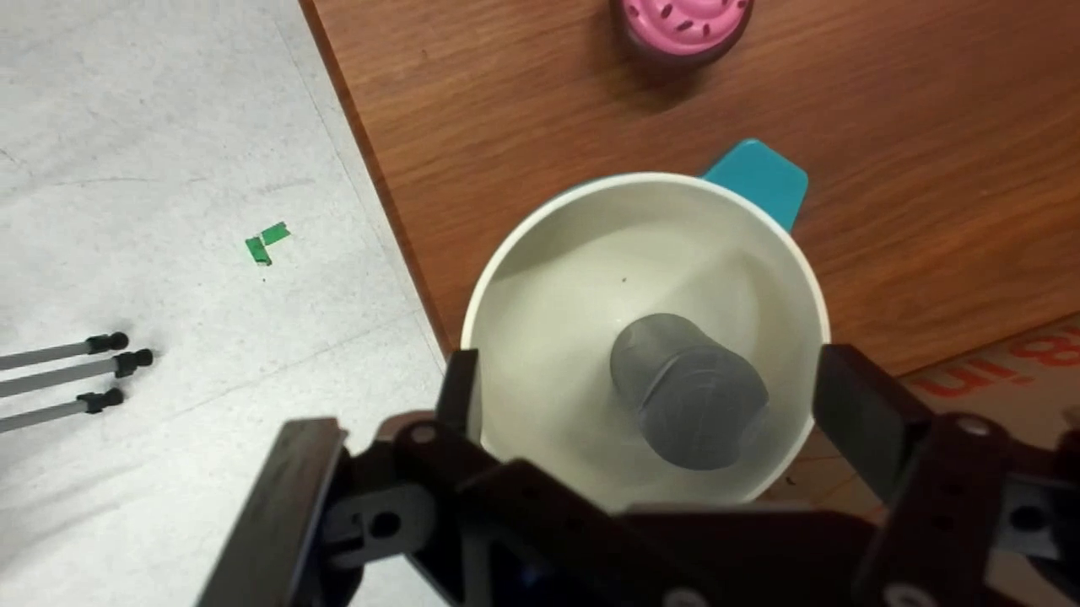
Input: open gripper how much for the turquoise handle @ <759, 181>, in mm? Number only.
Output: 17
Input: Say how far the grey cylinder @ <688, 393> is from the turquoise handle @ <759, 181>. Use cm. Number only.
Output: 7.2
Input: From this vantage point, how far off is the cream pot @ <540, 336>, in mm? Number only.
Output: 256
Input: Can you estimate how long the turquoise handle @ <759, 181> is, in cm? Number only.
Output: 3.0
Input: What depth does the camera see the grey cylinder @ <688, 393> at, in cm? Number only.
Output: 20.0
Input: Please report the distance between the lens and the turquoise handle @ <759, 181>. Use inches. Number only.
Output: 7.9
